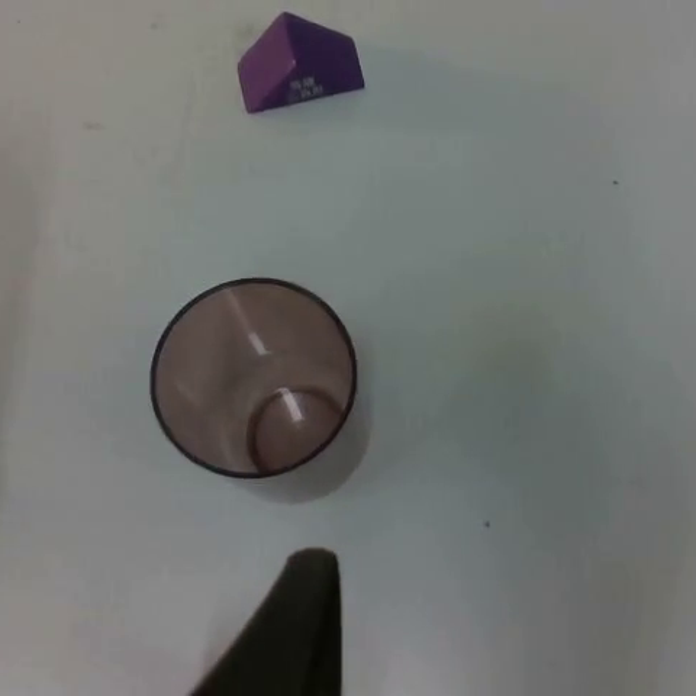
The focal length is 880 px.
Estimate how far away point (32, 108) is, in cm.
44.6
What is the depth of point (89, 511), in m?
0.385
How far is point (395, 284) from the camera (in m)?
0.409
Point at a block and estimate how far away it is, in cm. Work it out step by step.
Position in the image: (300, 61)
Opposite edges: (237, 70), (353, 44)
Size in the image = √((353 - 237)² + (70 - 44)²) = 119 px
Physical size ≈ 5.9 cm
Distance = focal length × physical size / size in the image = 880 × 5.9 / 119 = 43.6 cm
